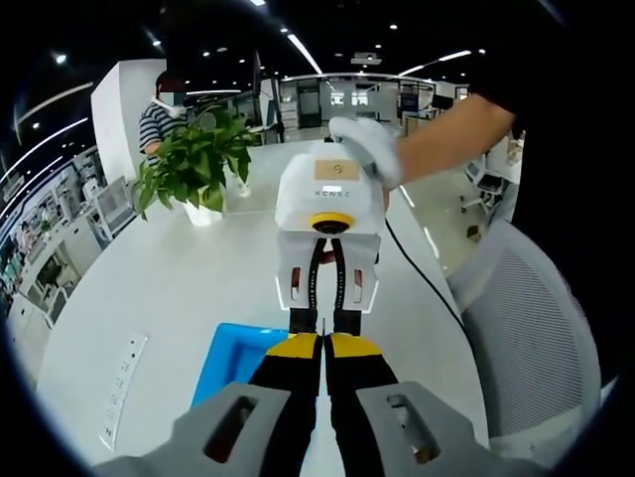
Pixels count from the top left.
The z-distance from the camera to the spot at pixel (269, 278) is 0.396 metres.
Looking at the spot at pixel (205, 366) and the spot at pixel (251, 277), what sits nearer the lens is the spot at pixel (205, 366).
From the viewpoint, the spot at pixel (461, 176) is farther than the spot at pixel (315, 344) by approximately 2.930 metres.
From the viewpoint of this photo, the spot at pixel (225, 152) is 0.459 metres away.
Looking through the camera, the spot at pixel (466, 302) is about 0.308 metres away.
